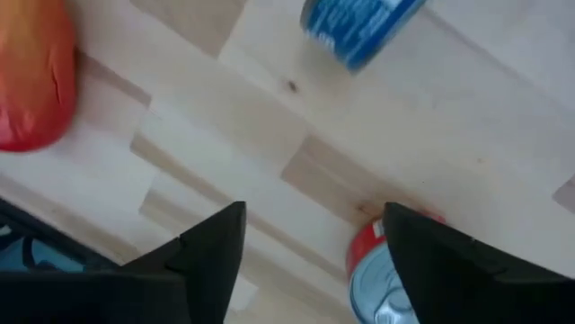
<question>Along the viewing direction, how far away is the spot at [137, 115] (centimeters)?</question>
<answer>20.0</answer>
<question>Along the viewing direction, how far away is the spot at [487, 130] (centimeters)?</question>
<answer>17.8</answer>
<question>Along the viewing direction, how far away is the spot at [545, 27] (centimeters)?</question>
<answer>15.9</answer>
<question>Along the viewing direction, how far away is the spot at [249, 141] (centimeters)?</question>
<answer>19.7</answer>
